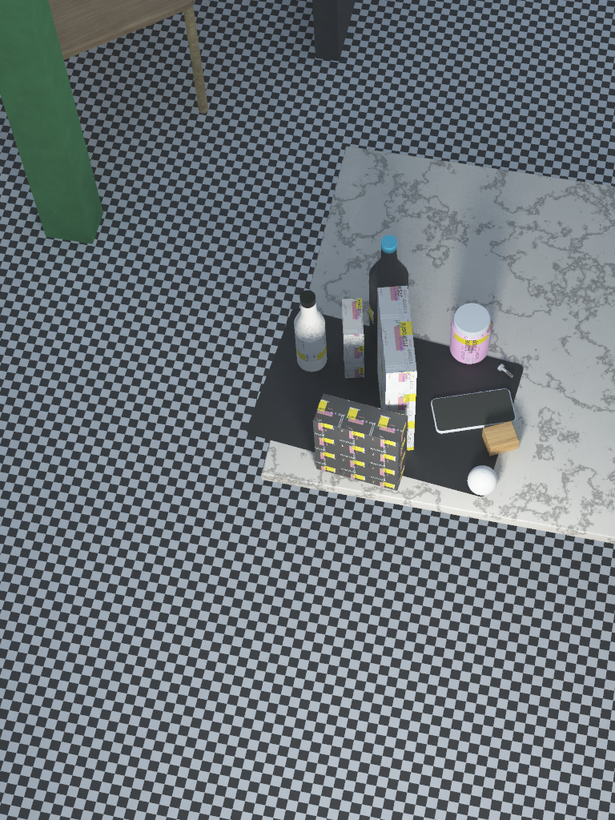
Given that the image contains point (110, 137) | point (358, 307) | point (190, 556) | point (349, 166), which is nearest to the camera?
point (358, 307)

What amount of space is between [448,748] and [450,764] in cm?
3.8

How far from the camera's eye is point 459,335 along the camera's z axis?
307.4 centimetres

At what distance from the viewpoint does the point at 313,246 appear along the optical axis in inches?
170.01

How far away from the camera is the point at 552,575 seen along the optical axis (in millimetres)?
3831

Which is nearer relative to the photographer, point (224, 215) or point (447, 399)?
point (447, 399)

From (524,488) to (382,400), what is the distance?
1.048 ft

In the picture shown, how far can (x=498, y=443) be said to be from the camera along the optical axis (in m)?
3.03

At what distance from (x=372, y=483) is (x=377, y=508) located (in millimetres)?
911

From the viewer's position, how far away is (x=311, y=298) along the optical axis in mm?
2970

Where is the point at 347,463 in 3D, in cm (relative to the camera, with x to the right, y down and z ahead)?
(7.5, 10.1, 299.1)

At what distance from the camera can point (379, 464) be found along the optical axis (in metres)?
2.95

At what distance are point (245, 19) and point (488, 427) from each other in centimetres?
212.5

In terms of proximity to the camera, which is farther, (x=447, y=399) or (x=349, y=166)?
(x=349, y=166)

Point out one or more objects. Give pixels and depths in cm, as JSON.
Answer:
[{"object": "ball", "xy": [482, 480], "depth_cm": 297.1}, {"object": "jar", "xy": [470, 333], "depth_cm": 305.4}]

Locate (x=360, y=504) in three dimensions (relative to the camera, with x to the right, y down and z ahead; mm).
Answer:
(133, 237, 3941)

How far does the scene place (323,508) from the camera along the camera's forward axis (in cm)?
394.0

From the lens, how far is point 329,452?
2.97 m
